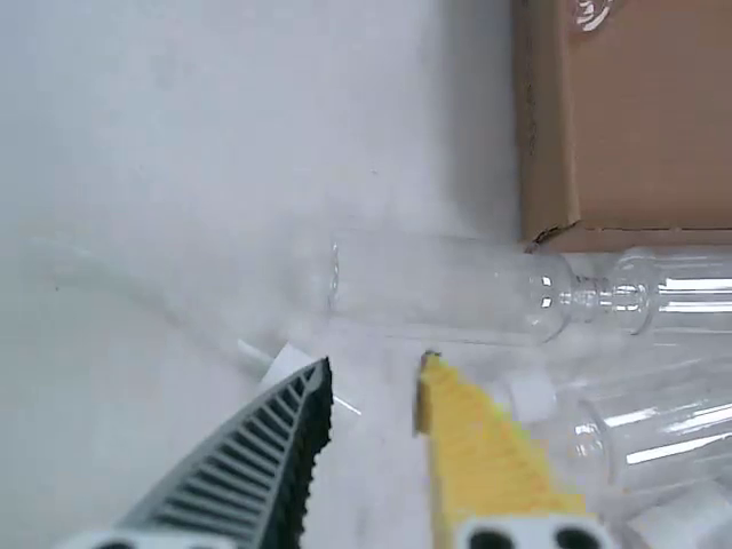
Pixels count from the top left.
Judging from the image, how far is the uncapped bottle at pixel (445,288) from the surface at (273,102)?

11.2 cm.

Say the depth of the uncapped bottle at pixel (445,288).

22.3 cm.

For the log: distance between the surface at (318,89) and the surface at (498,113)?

8.1 cm.

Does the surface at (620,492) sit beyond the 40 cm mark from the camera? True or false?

False.

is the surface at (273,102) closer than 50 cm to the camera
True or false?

True.

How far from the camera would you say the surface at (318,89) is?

23.1 cm.

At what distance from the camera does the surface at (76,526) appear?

21.4 cm.

